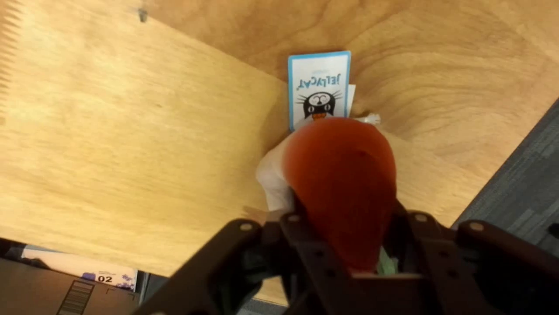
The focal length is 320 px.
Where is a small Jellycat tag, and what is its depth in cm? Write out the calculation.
Location: (321, 79)
Edges: (288, 92), (349, 90)
Apparent size = sqrt((349 - 288)^2 + (92 - 90)^2) = 61 px
Real size ≈ 3.2 cm
Depth = focal length * real size / apparent size = 320 * 3.2 / 61 = 16.8 cm
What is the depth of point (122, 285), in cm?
63.1
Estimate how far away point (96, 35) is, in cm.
14.4
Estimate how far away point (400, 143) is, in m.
0.192
